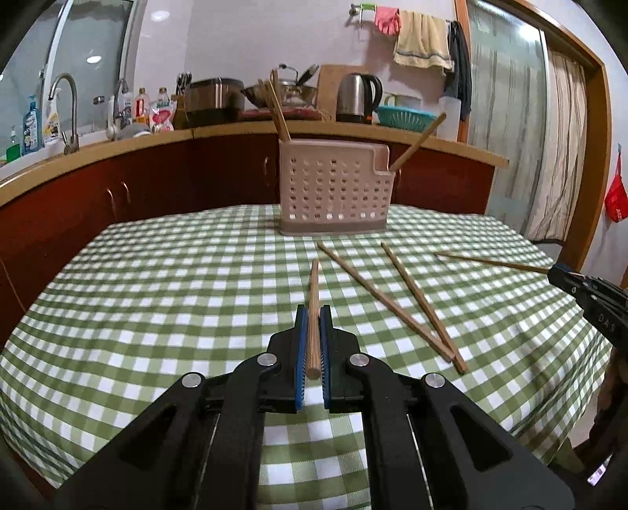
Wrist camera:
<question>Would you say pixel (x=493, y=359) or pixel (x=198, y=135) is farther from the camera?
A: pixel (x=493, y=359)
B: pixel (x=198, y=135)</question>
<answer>B</answer>
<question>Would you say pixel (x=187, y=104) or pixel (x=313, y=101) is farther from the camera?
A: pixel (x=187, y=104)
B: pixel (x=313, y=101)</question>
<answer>B</answer>
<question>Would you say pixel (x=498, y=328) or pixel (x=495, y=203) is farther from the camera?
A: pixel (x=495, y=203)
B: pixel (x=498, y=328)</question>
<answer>A</answer>
